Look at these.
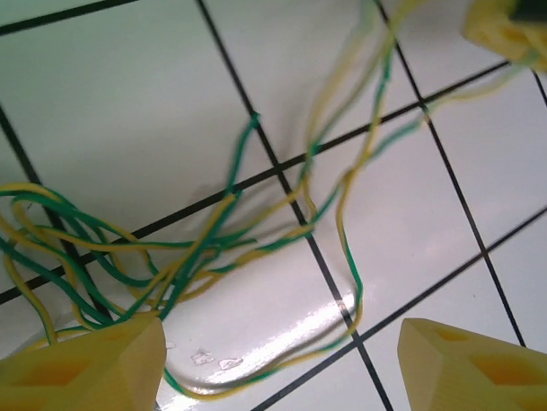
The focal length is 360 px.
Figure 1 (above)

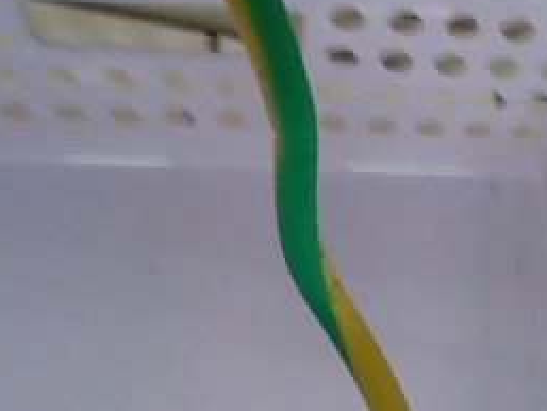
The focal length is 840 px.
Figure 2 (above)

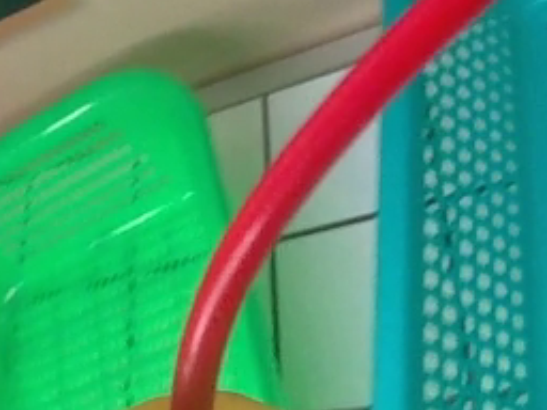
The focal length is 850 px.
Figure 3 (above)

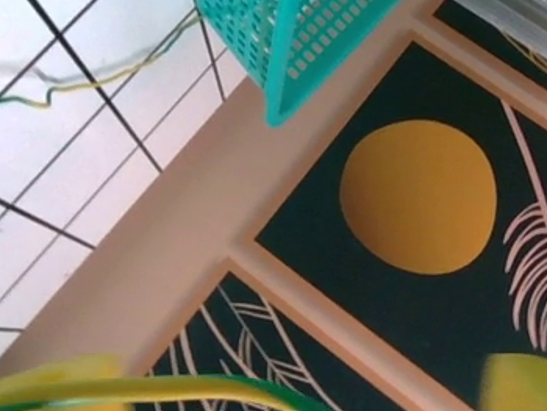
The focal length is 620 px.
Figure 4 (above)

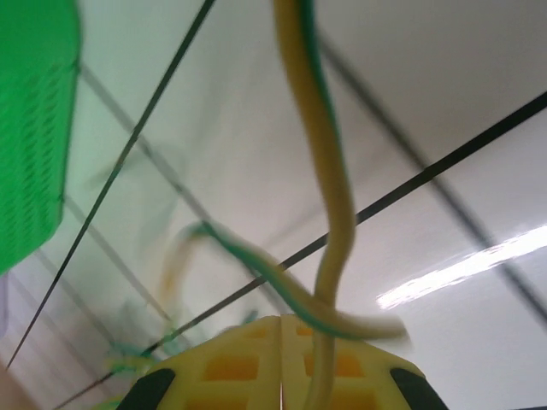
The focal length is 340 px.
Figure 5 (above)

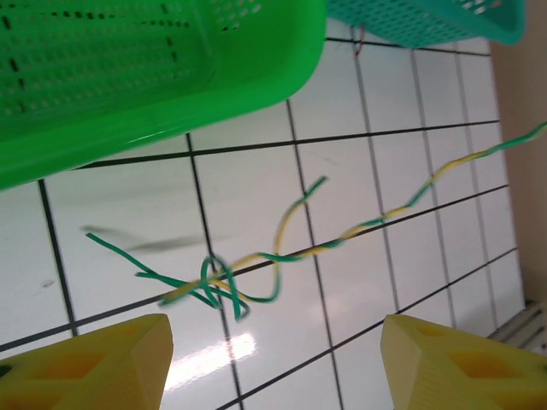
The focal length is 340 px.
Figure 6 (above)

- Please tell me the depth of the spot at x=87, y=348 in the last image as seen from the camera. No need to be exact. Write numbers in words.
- Three inches
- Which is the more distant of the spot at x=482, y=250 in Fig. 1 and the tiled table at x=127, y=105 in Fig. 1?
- The spot at x=482, y=250 in Fig. 1
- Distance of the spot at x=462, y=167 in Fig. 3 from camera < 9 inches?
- Nope
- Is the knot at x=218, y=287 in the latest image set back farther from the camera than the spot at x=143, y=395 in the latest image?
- Yep
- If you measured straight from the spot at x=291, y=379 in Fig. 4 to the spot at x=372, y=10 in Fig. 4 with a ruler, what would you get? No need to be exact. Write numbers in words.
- Fifteen inches
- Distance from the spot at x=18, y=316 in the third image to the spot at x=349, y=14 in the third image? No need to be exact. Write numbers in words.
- Twelve inches
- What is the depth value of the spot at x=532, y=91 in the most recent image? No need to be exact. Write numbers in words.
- Twenty inches
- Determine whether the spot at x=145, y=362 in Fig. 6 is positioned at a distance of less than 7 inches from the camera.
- Yep
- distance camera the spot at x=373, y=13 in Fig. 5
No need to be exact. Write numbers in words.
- Four inches
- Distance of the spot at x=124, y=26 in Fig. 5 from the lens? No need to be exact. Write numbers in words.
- Six inches
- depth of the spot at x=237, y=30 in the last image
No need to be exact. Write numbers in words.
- Ten inches
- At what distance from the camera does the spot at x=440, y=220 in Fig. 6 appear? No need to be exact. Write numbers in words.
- Seventeen inches
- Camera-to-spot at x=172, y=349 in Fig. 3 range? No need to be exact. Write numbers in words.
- Nineteen inches
